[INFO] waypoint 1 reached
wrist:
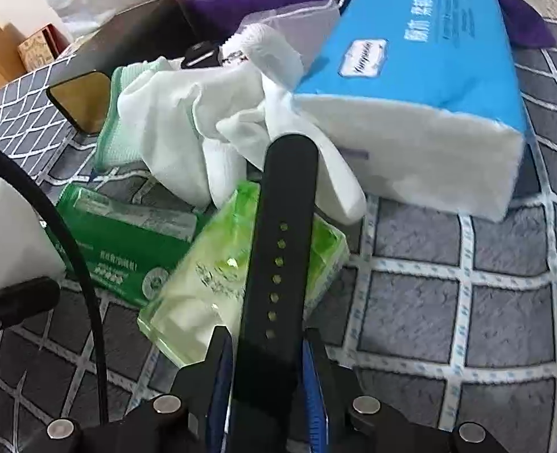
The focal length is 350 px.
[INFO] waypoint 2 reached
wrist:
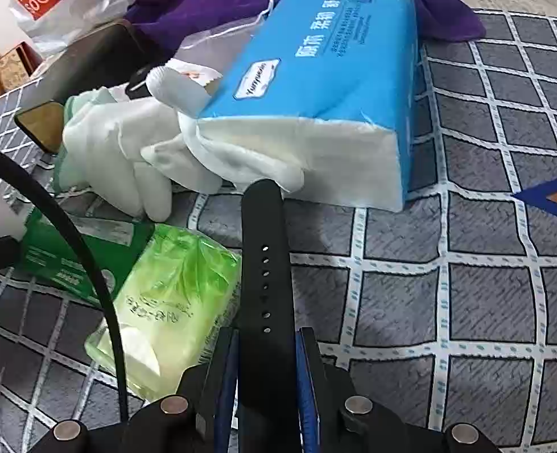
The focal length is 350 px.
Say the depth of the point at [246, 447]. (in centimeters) 9.0
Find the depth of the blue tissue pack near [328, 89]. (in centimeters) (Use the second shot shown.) 13.4
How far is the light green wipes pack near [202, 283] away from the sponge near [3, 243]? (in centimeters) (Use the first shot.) 11.2
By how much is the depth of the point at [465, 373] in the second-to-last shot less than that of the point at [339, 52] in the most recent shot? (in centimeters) 3.7
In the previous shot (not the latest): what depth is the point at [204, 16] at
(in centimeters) 26.5
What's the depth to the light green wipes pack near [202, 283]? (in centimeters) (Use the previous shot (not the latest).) 12.0
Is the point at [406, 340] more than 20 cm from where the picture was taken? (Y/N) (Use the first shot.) N
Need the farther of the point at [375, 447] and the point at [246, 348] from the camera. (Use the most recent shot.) point at [246, 348]
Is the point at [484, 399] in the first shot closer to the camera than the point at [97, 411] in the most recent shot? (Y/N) Y
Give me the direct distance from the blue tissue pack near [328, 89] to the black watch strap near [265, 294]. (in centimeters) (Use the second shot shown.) 8.4
